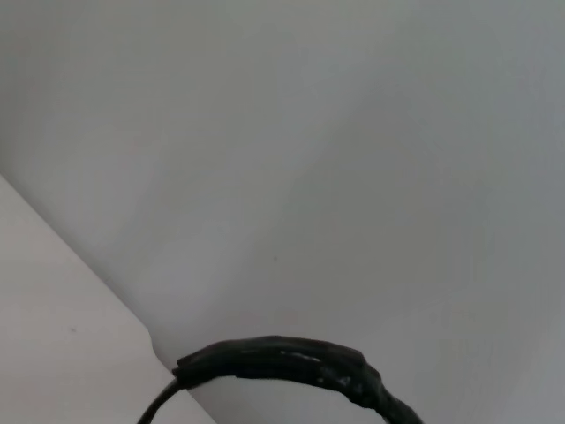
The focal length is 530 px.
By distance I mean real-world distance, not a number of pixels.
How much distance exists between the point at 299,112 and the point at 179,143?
0.155m

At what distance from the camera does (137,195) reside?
631 millimetres

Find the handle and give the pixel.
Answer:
(291, 361)

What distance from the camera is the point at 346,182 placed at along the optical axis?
0.498 meters

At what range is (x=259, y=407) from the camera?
0.516 meters

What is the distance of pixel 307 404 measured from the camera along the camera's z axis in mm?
492

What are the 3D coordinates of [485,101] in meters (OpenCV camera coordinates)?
(0.163, -0.093, 0.446)

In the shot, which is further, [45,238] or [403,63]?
[45,238]

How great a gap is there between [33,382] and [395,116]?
371 mm

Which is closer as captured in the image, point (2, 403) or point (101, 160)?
point (2, 403)

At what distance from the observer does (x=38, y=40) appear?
76.1 cm

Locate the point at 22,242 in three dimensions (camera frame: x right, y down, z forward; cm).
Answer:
(-30.3, 3.3, 61.4)

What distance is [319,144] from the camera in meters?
0.517

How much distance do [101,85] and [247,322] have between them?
0.366 meters

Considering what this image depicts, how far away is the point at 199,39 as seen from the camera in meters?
0.610

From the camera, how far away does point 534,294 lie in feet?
1.339

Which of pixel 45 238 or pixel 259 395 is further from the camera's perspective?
pixel 45 238

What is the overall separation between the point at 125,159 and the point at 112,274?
13.8cm
